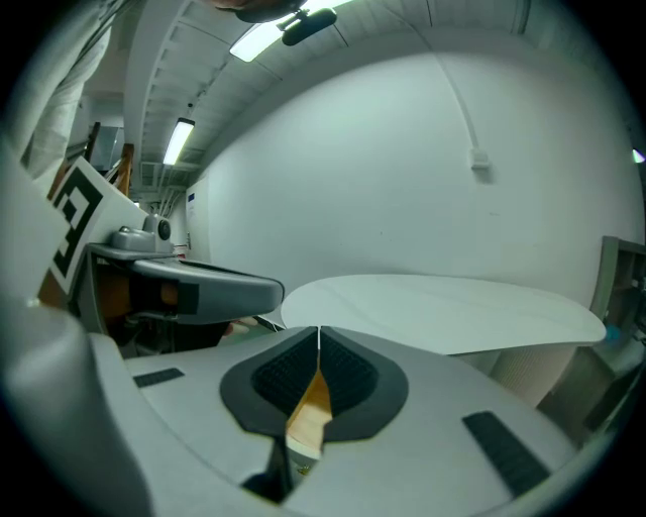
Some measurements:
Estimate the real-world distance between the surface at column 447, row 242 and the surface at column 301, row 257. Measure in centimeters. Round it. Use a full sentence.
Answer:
The vector from the surface at column 447, row 242 to the surface at column 301, row 257 has a length of 93 cm.
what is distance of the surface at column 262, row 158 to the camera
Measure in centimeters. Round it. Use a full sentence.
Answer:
The surface at column 262, row 158 has a depth from the camera of 124 cm.
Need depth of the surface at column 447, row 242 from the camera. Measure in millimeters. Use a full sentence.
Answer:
The distance between the lens and the surface at column 447, row 242 is 631 mm.
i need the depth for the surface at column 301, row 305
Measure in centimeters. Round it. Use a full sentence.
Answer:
The surface at column 301, row 305 lies at roughly 49 cm from the camera.
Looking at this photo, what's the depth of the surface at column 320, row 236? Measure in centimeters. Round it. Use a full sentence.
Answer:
From where the picture was taken, the surface at column 320, row 236 is about 102 cm away.
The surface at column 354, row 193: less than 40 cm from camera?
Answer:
No
